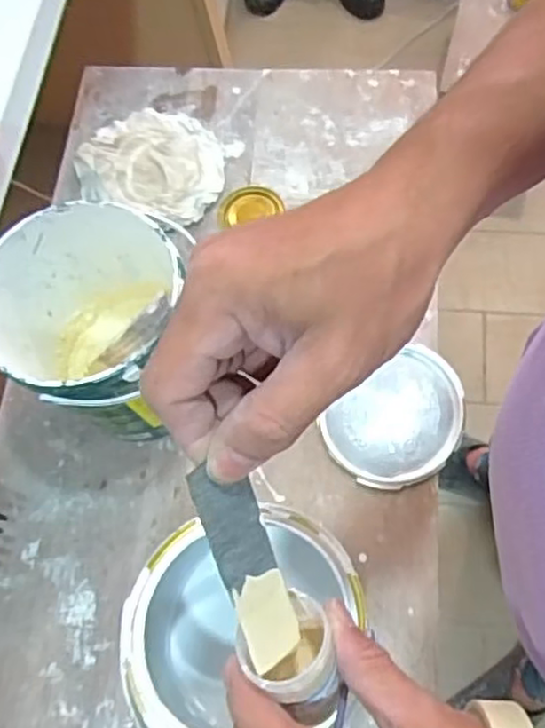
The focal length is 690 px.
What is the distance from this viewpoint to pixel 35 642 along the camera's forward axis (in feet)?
2.32

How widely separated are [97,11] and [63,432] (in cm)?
88.9

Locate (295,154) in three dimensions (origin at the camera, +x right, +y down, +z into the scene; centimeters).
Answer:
(3.4, -26.7, 86.7)

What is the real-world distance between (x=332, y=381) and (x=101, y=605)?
21.46 inches

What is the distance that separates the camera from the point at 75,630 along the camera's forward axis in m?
0.70

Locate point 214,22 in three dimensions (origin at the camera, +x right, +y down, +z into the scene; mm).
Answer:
(-113, -721, 1446)

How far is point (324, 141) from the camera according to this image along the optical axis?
868 millimetres

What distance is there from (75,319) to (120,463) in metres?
0.16

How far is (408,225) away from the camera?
0.817 feet

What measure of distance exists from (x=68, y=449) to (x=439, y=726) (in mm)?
557

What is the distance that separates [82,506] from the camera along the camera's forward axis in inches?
29.46

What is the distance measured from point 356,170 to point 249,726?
696mm

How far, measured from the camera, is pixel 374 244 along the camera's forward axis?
0.24 m

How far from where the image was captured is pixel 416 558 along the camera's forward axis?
68.2 centimetres

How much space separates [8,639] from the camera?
71.1 cm

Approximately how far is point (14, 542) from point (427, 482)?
1.370 feet

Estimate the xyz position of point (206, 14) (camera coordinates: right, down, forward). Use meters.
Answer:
(-0.127, -0.722, 1.416)

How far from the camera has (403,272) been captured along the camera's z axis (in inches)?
9.75
